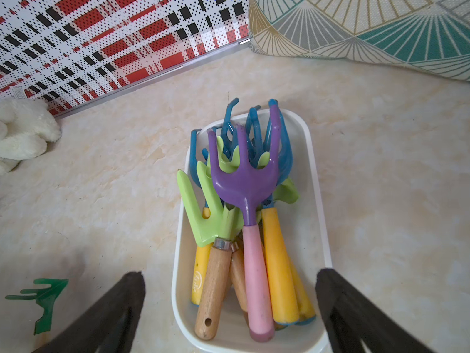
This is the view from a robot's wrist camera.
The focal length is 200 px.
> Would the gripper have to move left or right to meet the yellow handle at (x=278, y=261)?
right
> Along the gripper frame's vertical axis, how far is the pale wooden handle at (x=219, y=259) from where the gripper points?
7.6 centimetres down
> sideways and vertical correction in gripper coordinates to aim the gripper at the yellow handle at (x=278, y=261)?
5.0 centimetres right / 7.4 centimetres down
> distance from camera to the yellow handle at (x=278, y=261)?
19.9 centimetres
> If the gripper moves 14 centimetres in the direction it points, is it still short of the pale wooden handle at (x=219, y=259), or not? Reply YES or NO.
NO
